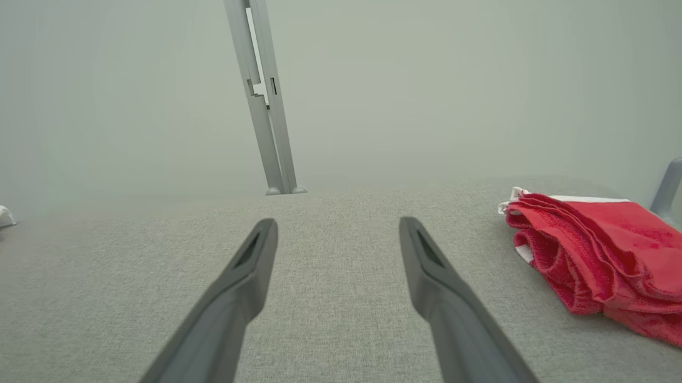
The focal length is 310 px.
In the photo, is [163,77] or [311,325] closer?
[311,325]

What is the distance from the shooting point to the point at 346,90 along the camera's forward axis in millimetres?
673

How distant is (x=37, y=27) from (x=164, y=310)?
760 millimetres

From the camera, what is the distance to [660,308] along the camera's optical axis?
0.651 ft

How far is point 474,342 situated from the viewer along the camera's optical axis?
6.5 cm

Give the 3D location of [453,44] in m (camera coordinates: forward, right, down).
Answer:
(0.637, 0.227, -0.296)

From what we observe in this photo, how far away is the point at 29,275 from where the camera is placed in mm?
318

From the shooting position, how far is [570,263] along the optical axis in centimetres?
23.0

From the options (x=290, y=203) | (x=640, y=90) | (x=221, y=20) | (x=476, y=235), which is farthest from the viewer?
(x=640, y=90)

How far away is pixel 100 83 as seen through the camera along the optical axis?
26.16 inches

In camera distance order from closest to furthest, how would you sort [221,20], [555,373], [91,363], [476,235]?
[555,373], [91,363], [476,235], [221,20]

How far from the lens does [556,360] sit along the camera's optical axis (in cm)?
20.2

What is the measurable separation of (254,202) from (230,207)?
3.4cm

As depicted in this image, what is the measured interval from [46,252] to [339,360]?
1.320ft

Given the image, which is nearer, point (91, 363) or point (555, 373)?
point (555, 373)

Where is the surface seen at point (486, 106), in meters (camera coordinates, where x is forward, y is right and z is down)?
(0.694, 0.319, -0.186)

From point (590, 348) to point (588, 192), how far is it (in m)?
0.285

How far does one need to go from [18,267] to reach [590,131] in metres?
1.063

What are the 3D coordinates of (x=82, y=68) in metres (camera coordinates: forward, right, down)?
(0.648, -0.575, -0.275)

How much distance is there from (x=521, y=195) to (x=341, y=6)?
49.7 cm

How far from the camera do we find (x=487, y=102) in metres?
0.690

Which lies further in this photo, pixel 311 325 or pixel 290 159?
pixel 290 159

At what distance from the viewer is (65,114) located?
2.271ft
